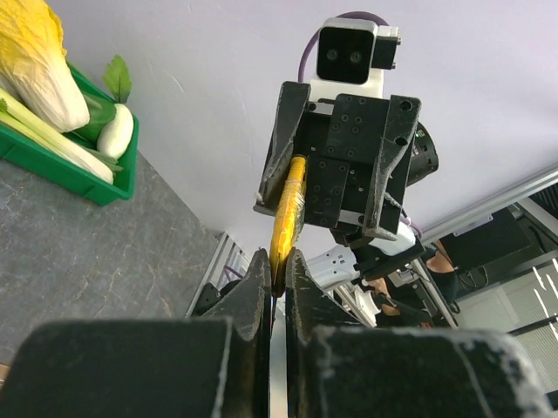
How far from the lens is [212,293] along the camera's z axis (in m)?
0.752

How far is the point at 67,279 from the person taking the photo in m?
0.501

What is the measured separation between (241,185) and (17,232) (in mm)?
502

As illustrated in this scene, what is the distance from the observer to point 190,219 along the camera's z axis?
848mm

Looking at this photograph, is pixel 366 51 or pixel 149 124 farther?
pixel 149 124

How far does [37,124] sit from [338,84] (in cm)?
46.1

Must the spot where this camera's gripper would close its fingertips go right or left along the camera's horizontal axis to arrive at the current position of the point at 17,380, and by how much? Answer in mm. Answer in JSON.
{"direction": "left", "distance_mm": 21}

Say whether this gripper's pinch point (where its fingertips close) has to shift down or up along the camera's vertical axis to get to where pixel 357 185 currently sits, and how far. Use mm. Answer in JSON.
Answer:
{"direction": "up", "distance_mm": 38}

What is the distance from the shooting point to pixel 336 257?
627 millimetres

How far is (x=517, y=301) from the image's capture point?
13.134 ft

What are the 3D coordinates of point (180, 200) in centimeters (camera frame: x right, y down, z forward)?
(-25.8, -2.3, 85.1)

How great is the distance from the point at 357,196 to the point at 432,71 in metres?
0.602

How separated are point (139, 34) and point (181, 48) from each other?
95 mm

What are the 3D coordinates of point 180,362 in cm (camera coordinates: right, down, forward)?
(-1.1, 1.7, 3.8)

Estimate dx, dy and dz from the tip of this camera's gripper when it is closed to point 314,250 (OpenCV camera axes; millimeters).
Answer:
(86, 95, 816)

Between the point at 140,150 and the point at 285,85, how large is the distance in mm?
707

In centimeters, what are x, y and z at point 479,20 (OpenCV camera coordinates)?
(38.7, -37.5, 66.9)

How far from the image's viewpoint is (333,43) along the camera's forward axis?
25.9 cm

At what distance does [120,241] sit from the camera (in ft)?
2.044

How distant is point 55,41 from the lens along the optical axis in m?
0.515

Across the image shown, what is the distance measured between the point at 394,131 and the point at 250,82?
1.989 feet

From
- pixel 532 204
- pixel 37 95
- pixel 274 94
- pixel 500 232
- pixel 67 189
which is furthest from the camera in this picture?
pixel 532 204

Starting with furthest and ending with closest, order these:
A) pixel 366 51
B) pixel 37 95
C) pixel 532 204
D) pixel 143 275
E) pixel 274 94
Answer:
1. pixel 532 204
2. pixel 274 94
3. pixel 143 275
4. pixel 37 95
5. pixel 366 51

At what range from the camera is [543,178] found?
31.30 inches

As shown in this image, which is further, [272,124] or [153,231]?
[272,124]

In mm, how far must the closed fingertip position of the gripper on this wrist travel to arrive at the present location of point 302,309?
68

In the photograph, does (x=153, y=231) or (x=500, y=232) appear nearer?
(x=153, y=231)
